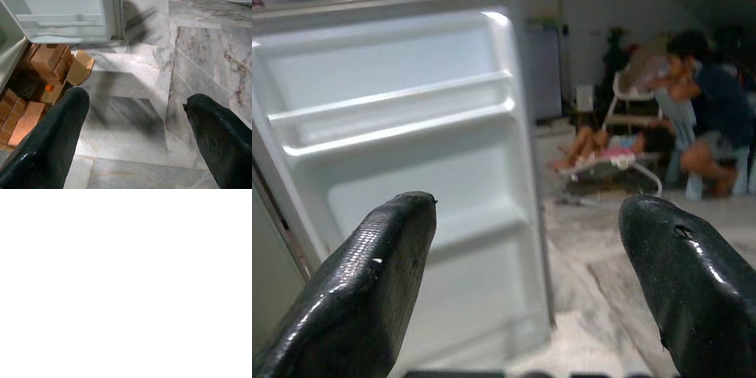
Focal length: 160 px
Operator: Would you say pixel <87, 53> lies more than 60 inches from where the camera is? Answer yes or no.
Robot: no
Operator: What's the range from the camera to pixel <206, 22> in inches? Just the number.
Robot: 43.6
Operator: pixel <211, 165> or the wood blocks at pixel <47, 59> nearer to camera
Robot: pixel <211, 165>
